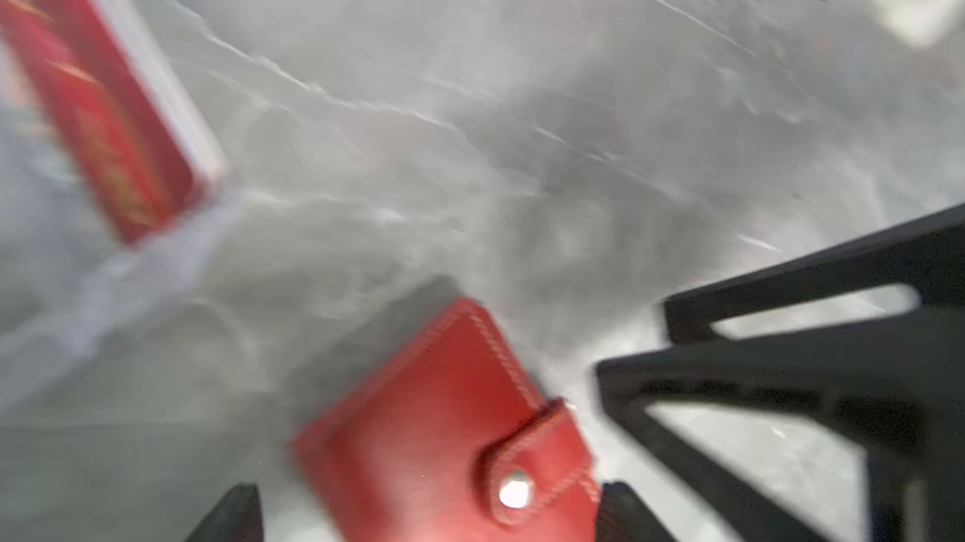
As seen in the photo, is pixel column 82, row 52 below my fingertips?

no

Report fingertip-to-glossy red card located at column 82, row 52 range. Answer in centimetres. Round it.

12 centimetres

